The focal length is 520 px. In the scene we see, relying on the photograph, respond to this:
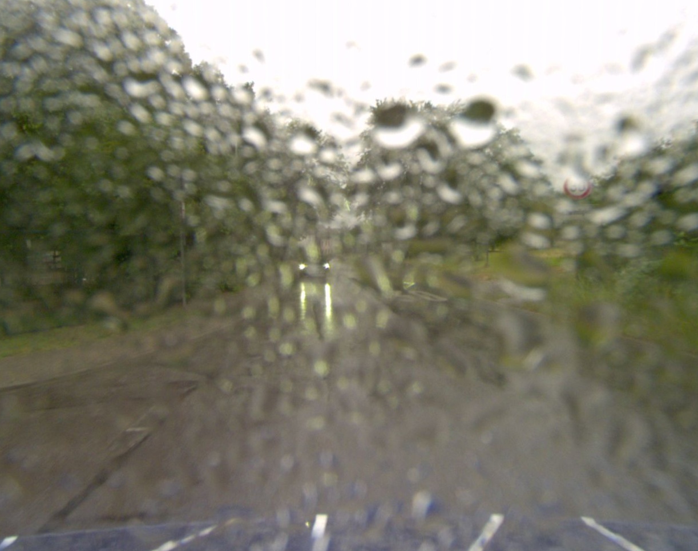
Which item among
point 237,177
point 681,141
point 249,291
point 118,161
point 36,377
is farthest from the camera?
point 249,291

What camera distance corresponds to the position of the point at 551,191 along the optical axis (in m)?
48.7

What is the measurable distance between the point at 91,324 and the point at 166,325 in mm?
2247

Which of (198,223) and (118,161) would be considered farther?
(118,161)

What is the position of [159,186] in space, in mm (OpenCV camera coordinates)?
(-4323, -2014, 11461)

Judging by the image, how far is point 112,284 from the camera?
12982 millimetres

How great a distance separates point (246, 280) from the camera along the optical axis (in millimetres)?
21090

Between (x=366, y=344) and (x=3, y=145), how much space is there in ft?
42.2

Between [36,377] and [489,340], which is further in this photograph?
[489,340]

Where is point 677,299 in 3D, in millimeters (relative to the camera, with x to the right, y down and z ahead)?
(5550, 385, 9170)

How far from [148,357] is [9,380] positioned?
6.60 ft

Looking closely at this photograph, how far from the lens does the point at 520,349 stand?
810cm

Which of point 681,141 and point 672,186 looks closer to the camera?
point 672,186

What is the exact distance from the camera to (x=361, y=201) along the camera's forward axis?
48.3 metres

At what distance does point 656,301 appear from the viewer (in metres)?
8.58

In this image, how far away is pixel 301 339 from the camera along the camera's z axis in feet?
32.4

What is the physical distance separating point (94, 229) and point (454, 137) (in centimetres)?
3198

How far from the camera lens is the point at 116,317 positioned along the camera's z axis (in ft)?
42.1

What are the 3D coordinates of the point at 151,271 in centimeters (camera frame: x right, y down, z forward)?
(-462, -11, 1183)

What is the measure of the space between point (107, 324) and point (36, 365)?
348 centimetres

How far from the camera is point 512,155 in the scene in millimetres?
49118

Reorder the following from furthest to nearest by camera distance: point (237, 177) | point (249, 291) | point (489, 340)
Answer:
point (249, 291) > point (237, 177) > point (489, 340)

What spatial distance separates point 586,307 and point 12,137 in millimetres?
17496
